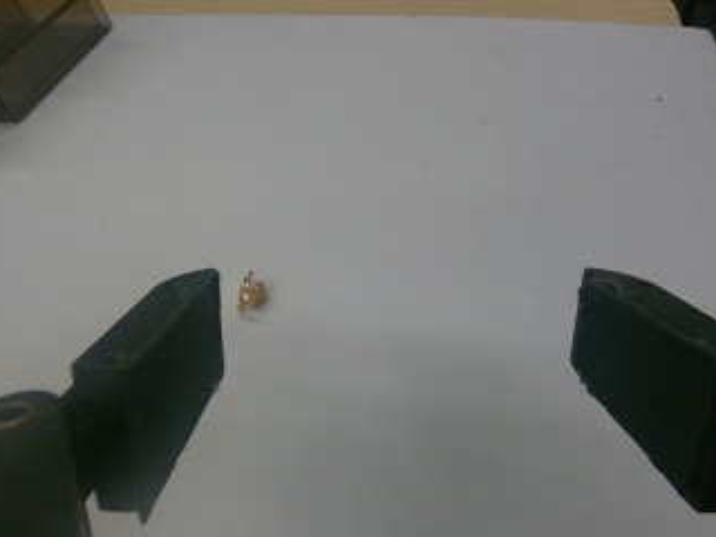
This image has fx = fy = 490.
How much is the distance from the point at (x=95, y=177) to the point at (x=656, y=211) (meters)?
0.308 m
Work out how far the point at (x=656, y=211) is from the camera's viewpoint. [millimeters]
236 mm
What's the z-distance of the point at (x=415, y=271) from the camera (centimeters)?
22.5 cm
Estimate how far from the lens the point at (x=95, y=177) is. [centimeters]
28.8 cm
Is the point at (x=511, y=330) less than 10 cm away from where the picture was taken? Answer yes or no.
no
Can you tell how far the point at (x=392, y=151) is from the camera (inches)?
11.0 in
